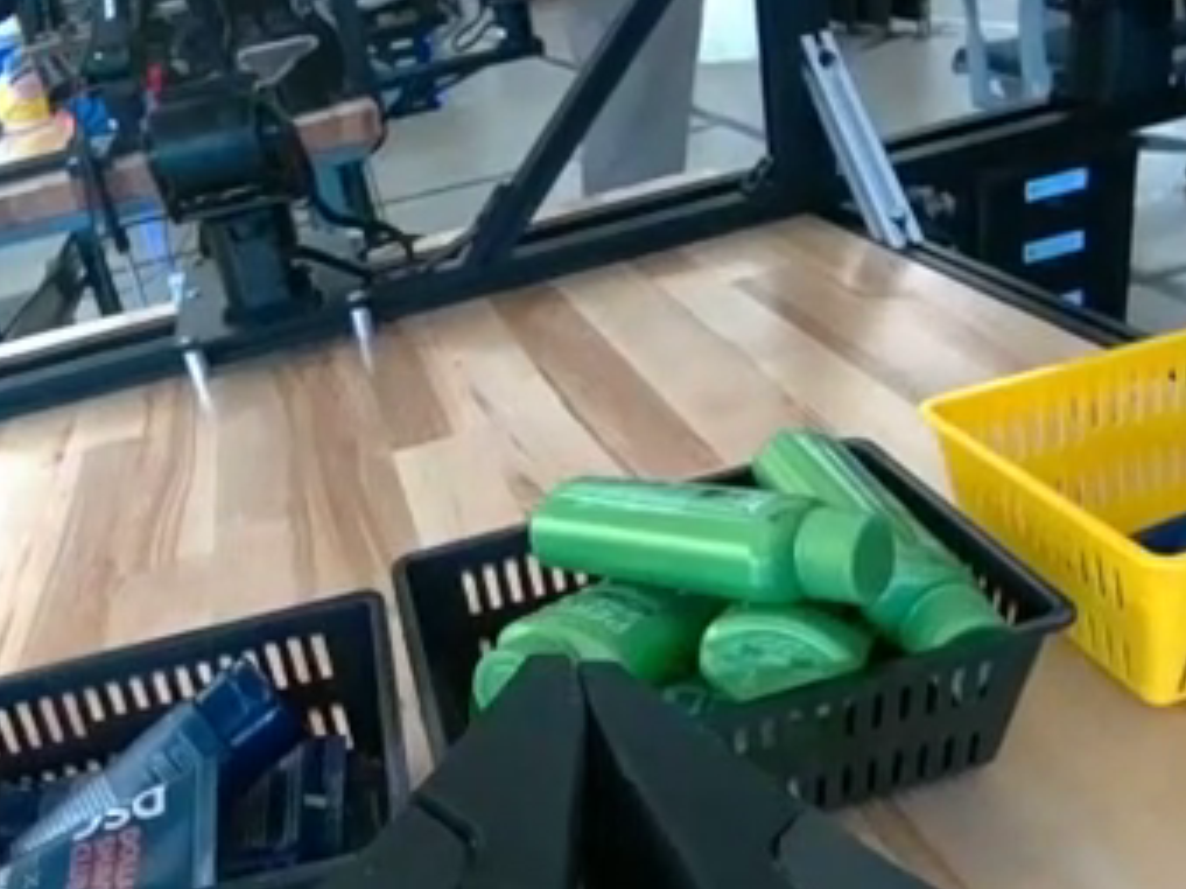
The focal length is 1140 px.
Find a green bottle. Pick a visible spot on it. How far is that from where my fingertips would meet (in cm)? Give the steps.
Where the fingertips would meet: pixel (581, 736), depth ~ 11.0 cm
Green bottle: pixel (715, 540), depth ~ 29.0 cm
Ahead = object depth - fingertip depth = 29.0 - 11.0 = 18.0 cm
Right of the fingertips ~ 5.1 cm
Down from the fingertips ~ -1.8 cm
Total distance = sqrt(ahead**2 + right**2 + down**2) = sqrt(18.0**2 + 5.1**2 + (-1.8)**2) = 18.8 cm
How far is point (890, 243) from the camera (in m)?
0.687
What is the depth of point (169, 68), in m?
0.673
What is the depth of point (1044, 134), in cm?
77.4
